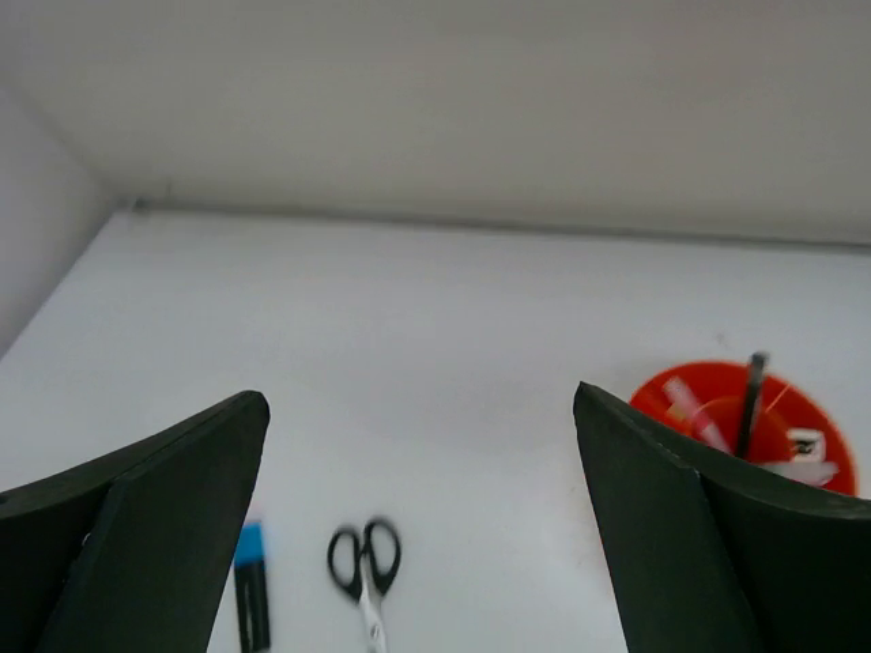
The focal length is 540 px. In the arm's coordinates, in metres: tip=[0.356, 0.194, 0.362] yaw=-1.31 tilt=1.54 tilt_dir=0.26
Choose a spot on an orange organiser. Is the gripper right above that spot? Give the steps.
Orange organiser: pixel (742, 423)
Where the gripper would land: (518, 620)
Gap right in the image ≈ 0.164 m
Gap up in the image ≈ 0.089 m
Image right, in the arm's axes = (cos(yaw), sin(yaw)) = (cos(-1.31), sin(-1.31)) = (0.258, -0.966)
Image up, in the arm's axes = (-sin(yaw), cos(yaw)) = (0.966, 0.258)
Move = gap right × image right + gap up × image up = 0.164 × (0.258, -0.966) + 0.089 × (0.966, 0.258) = (0.128, -0.135) m
New position = tip + move = (0.356, 0.194) + (0.128, -0.135) = (0.484, 0.059) m
Distance to move = √(0.128² + (-0.135)²) = 0.186 m
Lined up (within 0.02 m)? 0.186 ≥ 0.02, so no
